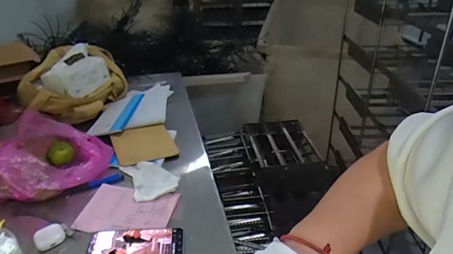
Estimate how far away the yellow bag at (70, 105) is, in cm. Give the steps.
Opposite edges: (17, 86), (127, 85)
Physical size ≈ 31.6 cm
Size in the image = √((127 − 17)² + (86 − 85)²) = 110 px
Focal length ≈ 350 px
Depth = focal length × physical size ÷ size in the image = 350 × 31.6 ÷ 110 = 100.5 cm
